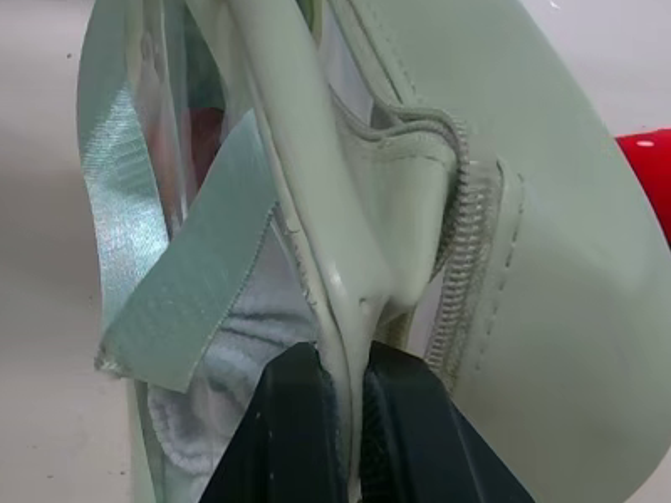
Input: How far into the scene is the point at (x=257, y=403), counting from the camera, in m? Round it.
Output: 0.07 m.
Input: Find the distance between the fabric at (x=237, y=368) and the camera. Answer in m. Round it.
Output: 0.13 m.
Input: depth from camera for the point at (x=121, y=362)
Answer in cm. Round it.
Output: 13 cm.
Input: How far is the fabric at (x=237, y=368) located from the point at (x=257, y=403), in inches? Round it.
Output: 2 in.
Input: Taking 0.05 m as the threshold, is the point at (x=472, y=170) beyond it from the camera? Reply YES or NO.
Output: YES.
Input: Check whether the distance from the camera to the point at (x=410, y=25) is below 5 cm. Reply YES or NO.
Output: NO.
